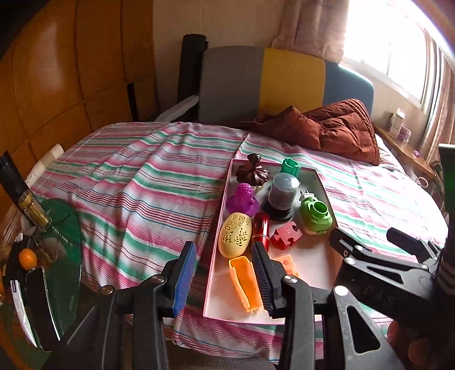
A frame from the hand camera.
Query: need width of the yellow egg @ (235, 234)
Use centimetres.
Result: 4.3 cm
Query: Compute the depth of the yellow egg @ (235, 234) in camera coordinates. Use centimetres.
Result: 22.9 cm
